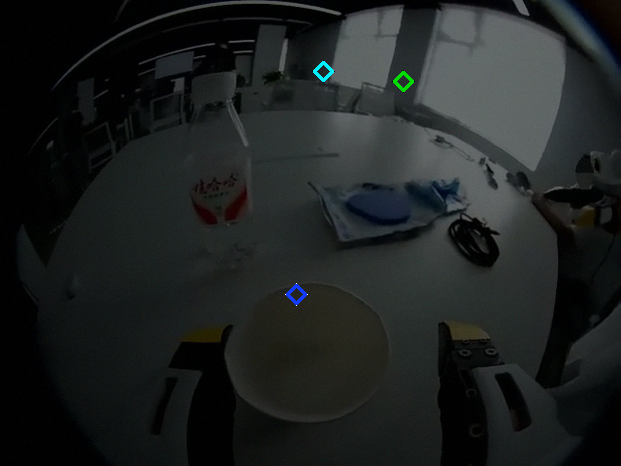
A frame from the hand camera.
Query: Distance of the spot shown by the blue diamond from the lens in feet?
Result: Roughly 0.3 feet
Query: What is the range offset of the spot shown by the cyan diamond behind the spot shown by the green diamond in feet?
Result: Roughly 4.7 feet
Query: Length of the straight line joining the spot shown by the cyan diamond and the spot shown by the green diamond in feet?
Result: Roughly 8.1 feet
